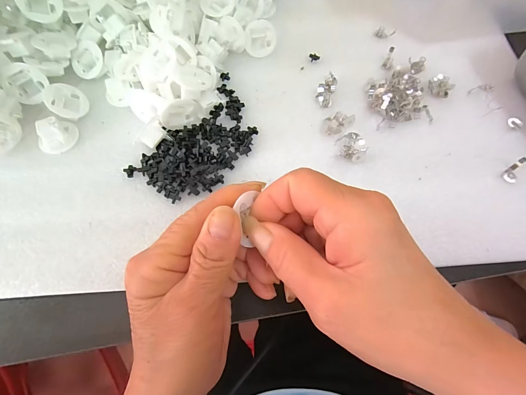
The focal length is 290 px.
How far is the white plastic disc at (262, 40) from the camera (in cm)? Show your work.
Endpoints: (260, 19), (260, 57)
Physical size ≈ 3.8 cm
Apparent size = 57 - 19 = 38 px
Distance from the camera = focal length · physical size / apparent size = 290 · 3.8 / 38 = 29.0 cm
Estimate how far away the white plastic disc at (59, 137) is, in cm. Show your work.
Endpoints: (36, 133), (79, 133)
Physical size ≈ 3.6 cm
Apparent size = 79 - 36 = 43 px
Distance from the camera = focal length · physical size / apparent size = 290 · 3.6 / 43 = 24.3 cm
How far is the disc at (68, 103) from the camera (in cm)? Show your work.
Endpoints: (44, 88), (87, 113)
Physical size ≈ 4.3 cm
Apparent size = √((87 - 44)² + (113 - 88)²) = 50 px
Distance from the camera = focal length · physical size / apparent size = 290 · 4.3 / 50 = 24.9 cm
